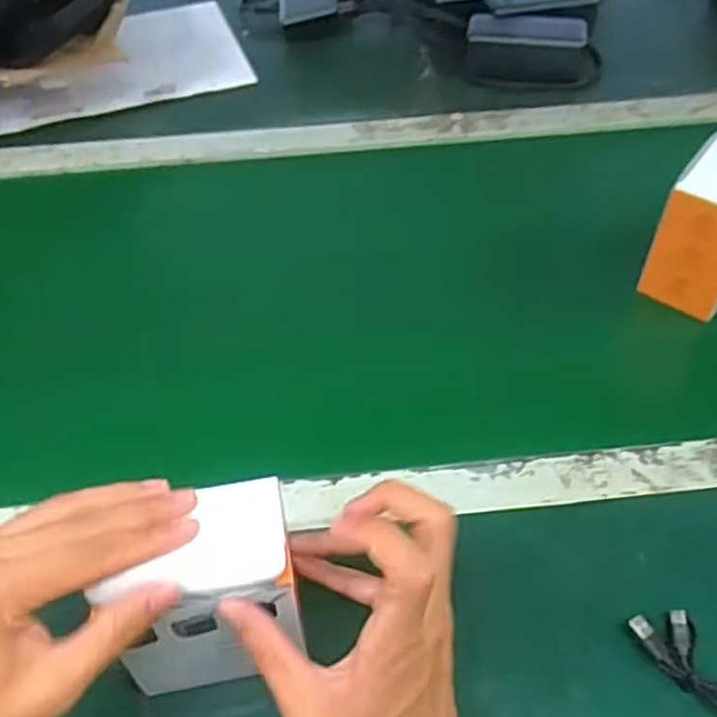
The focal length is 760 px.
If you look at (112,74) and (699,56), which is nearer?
(112,74)

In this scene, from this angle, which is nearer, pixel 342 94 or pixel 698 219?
pixel 698 219

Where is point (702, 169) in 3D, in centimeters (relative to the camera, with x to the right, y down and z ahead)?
(26.6, -14.6, 59.2)

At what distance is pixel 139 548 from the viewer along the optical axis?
1.156 feet

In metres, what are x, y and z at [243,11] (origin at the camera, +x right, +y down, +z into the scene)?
(-0.147, -0.445, 0.971)

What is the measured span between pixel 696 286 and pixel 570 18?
1.281 feet

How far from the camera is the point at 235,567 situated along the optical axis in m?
0.381

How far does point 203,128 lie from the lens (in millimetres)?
828

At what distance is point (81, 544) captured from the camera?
34.8 centimetres

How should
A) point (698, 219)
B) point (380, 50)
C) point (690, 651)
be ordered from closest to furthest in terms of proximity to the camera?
1. point (690, 651)
2. point (698, 219)
3. point (380, 50)

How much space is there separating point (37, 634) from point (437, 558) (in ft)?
0.608

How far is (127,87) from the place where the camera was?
2.826ft

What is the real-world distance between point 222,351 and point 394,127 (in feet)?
1.005

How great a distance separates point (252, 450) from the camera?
33.56 inches

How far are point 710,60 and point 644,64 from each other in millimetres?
82

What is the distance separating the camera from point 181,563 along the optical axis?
1.229ft

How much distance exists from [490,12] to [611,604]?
2.260ft

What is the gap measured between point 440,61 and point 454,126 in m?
0.130

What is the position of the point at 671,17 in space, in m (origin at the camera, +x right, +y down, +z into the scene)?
(0.416, -0.454, 1.015)

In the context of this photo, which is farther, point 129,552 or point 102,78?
point 102,78

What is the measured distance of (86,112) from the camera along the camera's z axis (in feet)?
2.739

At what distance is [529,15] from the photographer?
2.807ft

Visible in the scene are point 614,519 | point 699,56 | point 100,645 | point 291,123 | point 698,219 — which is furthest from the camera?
point 699,56
